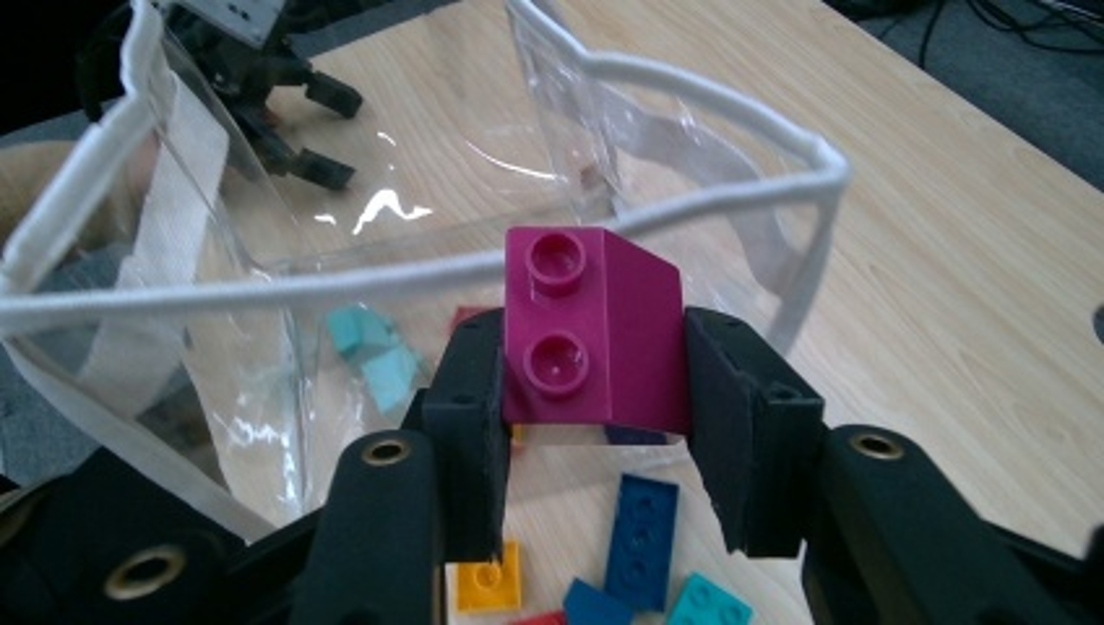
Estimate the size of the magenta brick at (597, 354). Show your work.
True span ≈ 3.0 cm
Opposite edges: (596, 424), (600, 231)
Span in the image = √((600 − 596)² + (424 − 231)²) = 193 px
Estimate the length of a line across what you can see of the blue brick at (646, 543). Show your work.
True span ≈ 2.9 cm
Opposite edges: (613, 539), (669, 546)
Span in the image = √((669 − 613)² + (546 − 539)²) = 56 px
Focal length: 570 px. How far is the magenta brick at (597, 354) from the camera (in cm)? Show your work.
Depth = focal length × true span / span in the image = 570 × 3.0 / 193 = 8.9 cm
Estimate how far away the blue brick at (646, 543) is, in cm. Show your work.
Depth = focal length × true span / span in the image = 570 × 2.9 / 56 = 29.5 cm
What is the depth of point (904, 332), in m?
0.351
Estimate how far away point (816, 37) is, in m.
0.493
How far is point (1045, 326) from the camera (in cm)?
35.0
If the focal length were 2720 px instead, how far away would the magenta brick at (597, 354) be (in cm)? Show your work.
Depth = focal length × true span / span in the image = 2720 × 3.0 / 193 = 42.3 cm
